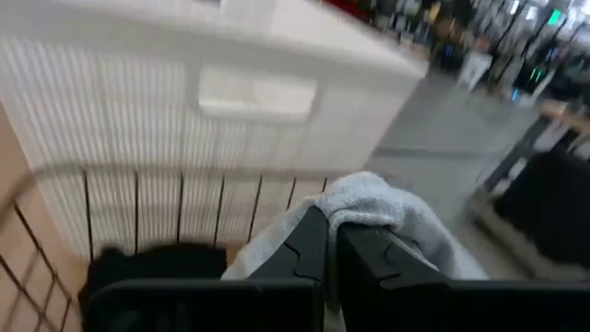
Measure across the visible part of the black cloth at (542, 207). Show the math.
Physical size ≈ 47.8 cm
Edges: (542, 153), (542, 254)
Size in the image = 254 − 153 = 101 px
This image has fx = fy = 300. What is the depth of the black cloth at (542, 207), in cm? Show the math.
Depth = focal length × physical size / size in the image = 300 × 47.8 / 101 = 142.0 cm
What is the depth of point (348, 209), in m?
0.09
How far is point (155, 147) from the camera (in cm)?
19.9
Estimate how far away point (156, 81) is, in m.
0.17
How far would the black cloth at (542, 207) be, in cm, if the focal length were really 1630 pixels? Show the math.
Depth = focal length × physical size / size in the image = 1630 × 47.8 / 101 = 771.4 cm
